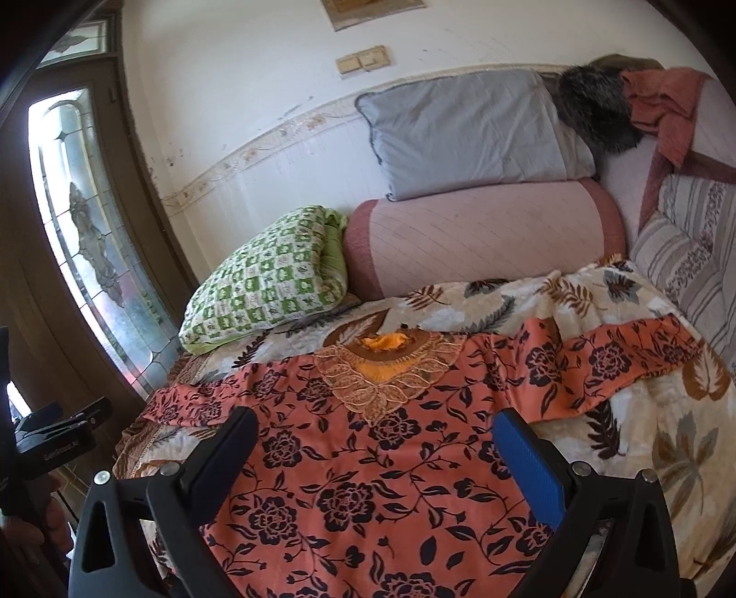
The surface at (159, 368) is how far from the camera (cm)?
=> 95.7 centimeters
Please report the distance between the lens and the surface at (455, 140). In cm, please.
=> 63.7 centimeters
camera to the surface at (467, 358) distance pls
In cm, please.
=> 45.5 centimeters
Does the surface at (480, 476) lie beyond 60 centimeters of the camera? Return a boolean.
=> false
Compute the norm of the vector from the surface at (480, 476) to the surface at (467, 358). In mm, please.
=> 216 millimeters
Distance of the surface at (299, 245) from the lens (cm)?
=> 69.6 centimeters
